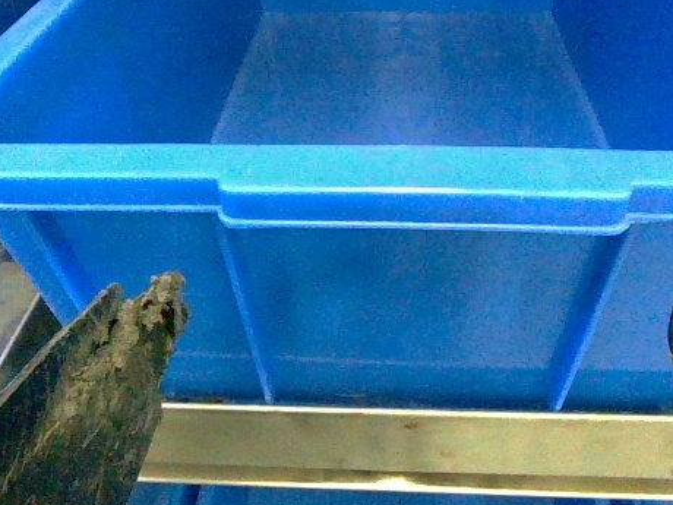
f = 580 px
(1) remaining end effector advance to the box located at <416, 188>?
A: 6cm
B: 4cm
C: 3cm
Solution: A
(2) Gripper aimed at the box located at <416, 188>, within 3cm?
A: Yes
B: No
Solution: A
